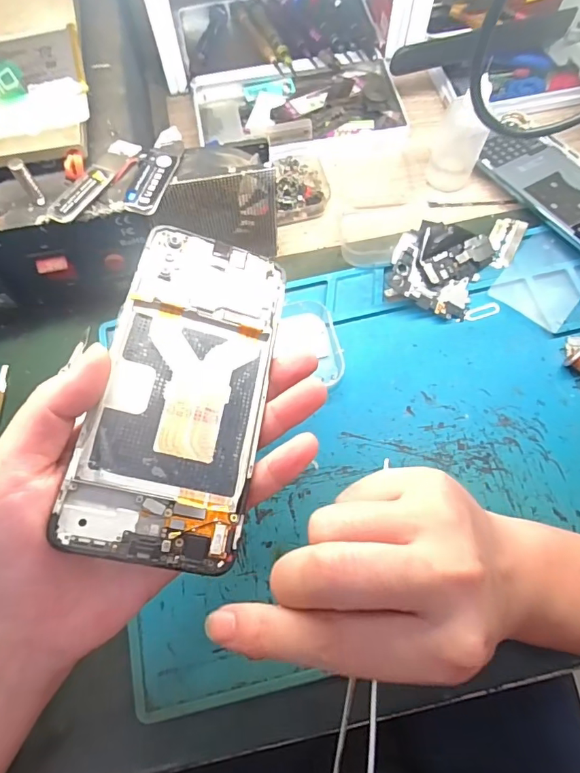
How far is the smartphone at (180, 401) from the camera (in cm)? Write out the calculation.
Edges: (231, 245), (131, 563)
True span across the line of sight ≈ 15.1 cm
Apparent span = √((231 - 131)² + (563 - 245)²) = 333 px
Focal length ≈ 460 px
Depth = focal length × true span / apparent span = 460 × 15.1 / 333 = 20.9 cm
